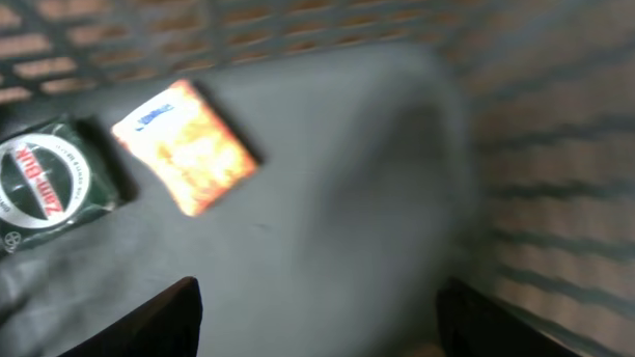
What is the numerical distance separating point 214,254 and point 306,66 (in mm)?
152

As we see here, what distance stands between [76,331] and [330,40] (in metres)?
0.26

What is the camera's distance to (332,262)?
0.835 feet

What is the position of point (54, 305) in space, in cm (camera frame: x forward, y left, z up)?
(22.0, 17.3, -8.4)

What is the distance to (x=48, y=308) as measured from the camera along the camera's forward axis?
21.9 centimetres

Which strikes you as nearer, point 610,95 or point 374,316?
point 610,95

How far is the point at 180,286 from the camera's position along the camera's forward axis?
0.09m

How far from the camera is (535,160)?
22.4 cm

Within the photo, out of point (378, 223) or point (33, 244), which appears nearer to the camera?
point (33, 244)

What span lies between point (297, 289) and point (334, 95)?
0.15m

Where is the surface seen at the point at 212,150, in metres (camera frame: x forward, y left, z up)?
(0.215, 0.067, 0.017)

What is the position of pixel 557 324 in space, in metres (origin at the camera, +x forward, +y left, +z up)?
(0.217, -0.156, -0.095)

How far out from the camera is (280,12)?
187mm

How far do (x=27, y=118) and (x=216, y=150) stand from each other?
0.12 m

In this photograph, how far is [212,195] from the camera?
8.41 inches

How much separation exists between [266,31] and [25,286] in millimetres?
225

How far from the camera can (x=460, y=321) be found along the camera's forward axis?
7.8cm

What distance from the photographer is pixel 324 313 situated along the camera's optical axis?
9.89 inches

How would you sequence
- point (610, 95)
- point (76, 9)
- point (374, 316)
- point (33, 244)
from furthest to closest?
point (374, 316) → point (33, 244) → point (610, 95) → point (76, 9)

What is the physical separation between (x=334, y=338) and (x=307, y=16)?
0.731 feet

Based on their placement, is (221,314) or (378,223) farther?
(378,223)

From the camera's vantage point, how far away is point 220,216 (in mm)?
241

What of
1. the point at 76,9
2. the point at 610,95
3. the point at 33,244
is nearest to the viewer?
the point at 76,9
